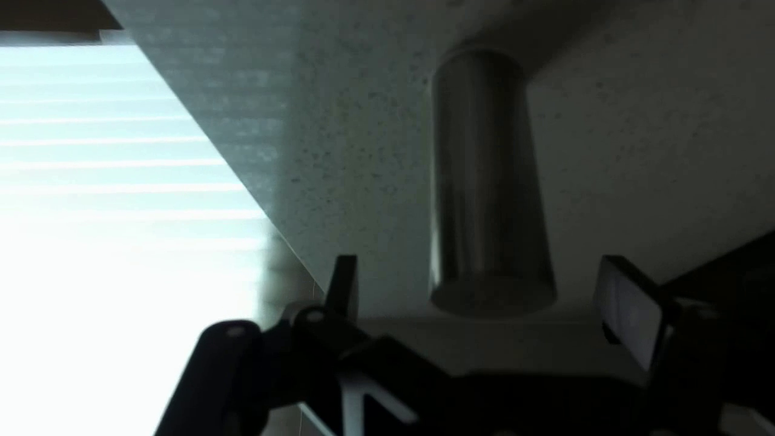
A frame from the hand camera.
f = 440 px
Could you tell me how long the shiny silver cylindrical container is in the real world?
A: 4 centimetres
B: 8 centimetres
B
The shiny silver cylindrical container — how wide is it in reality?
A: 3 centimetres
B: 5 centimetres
A
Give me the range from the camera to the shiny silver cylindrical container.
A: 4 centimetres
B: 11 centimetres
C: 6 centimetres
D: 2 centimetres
B
